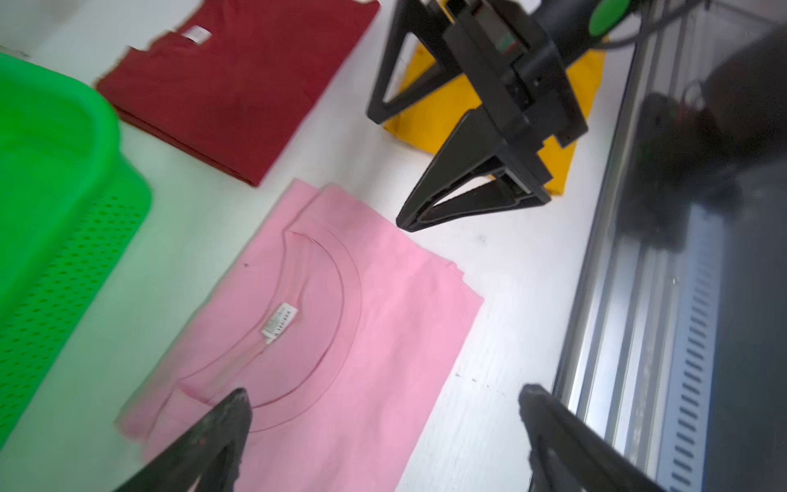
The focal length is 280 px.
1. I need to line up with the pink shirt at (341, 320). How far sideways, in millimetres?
Left 46 millimeters.
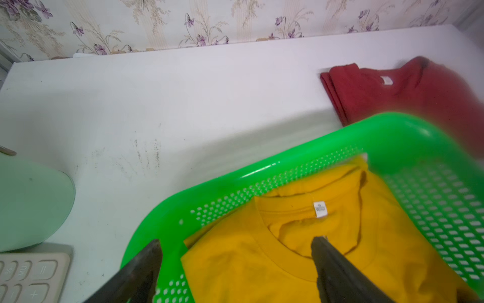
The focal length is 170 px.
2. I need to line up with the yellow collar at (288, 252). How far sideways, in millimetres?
Right 58 millimeters.
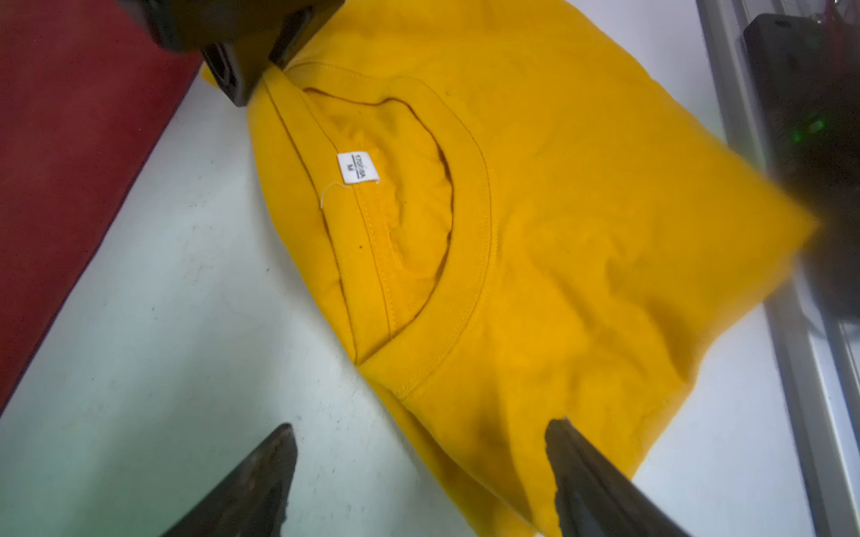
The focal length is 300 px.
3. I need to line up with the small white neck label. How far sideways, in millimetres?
Left 33 millimeters.
